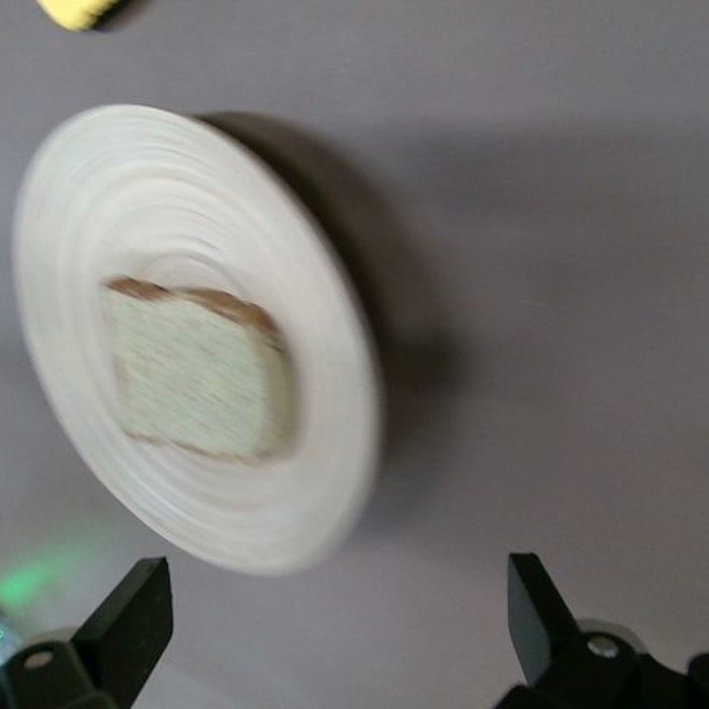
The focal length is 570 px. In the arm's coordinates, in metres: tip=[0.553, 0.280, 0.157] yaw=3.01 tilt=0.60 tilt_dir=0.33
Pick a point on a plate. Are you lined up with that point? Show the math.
Plate: pixel (142, 192)
Going straight down, the gripper lands at: (516, 375)
Gap right in the image ≈ -0.217 m
Gap up in the image ≈ 0.085 m
Image right, in the arm's axes = (cos(yaw), sin(yaw)) = (cos(3.01), sin(3.01)) = (-0.991, 0.131)
Image up, in the arm's axes = (-sin(yaw), cos(yaw)) = (-0.131, -0.991)
Move = gap right * image right + gap up * image up = -0.217 * (-0.991, 0.131) + 0.085 * (-0.131, -0.991) = (0.204, -0.113) m
New position = tip + move = (0.553, 0.280) + (0.204, -0.113) = (0.757, 0.167) m
Distance to move = sqrt(0.204^2 + (-0.113)^2) = 0.233 m
Lined up (within 0.02 m)? 0.233 >= 0.02, so no
